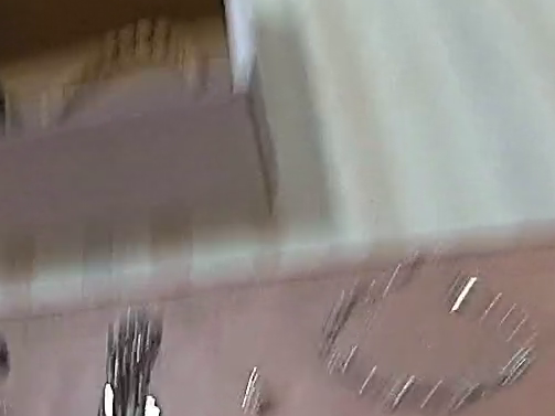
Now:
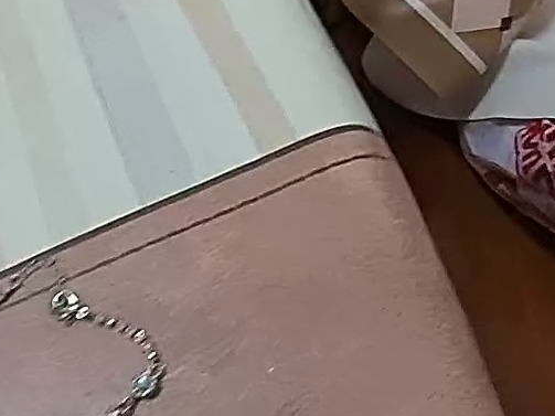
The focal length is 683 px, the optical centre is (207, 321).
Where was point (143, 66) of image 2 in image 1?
[525, 122]
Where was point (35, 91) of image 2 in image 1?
[436, 111]
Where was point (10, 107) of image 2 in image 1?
[413, 117]
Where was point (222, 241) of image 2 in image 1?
out of view
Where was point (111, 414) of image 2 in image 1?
[487, 378]
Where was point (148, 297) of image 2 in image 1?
[523, 298]
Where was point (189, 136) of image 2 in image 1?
out of view
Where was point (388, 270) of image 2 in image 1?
out of view
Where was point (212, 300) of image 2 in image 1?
out of view
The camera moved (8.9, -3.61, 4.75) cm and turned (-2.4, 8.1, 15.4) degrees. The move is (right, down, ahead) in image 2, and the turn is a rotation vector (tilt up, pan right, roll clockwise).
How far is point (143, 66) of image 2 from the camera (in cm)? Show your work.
In image 1: (525, 122)
Lens distortion: too large to triangulate
Depth ≈ 21.6 cm
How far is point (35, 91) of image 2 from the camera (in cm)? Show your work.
In image 1: (436, 111)
Lens distortion: too large to triangulate
Depth ≈ 22.1 cm
